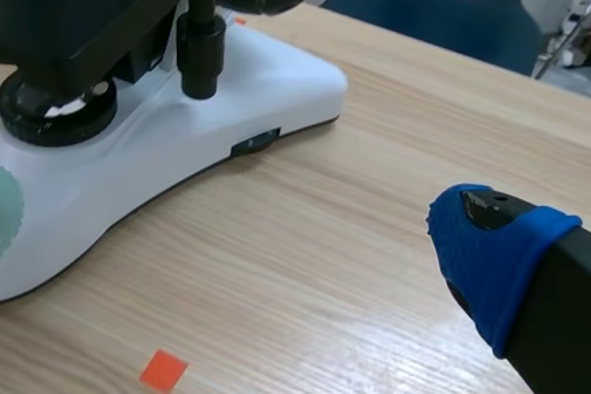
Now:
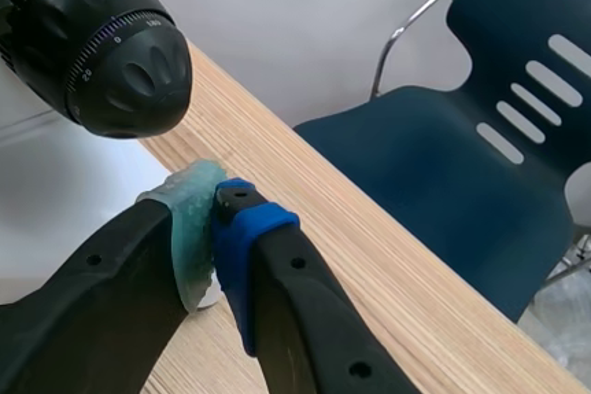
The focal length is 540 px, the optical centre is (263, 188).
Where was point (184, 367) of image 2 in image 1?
[341, 153]
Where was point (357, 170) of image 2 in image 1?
hidden
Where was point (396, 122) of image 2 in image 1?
out of view
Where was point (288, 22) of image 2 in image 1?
out of view
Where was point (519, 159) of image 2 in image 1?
out of view
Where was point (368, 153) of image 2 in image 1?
hidden
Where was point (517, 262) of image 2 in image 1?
hidden
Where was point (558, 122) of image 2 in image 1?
out of view
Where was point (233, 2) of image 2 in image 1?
out of view
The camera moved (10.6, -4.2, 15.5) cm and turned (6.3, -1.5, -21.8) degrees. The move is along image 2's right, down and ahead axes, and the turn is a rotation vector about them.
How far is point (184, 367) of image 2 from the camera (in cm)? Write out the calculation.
In image 1: (341, 153)
Lens distortion: small
Corrected for the turn = (341, 153) rotated by (-6.3, 1.5, 21.8) degrees = (352, 245)
Parallax in x = 352 - 184 = 168 px
Pixels from centre = 352 - 263 = 89 px
Depth = (focal length * move right - pixels from centre * move ahead) / parallax = (540 * 10.6 - 89 * 15.5) / 168 = (5724 - 1379.5) / 168 = 4344.5 / 168 = 25.9 cm
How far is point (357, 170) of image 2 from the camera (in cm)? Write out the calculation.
In image 1: hidden, so can't triangulate
Depth by eye: about 87.4 cm
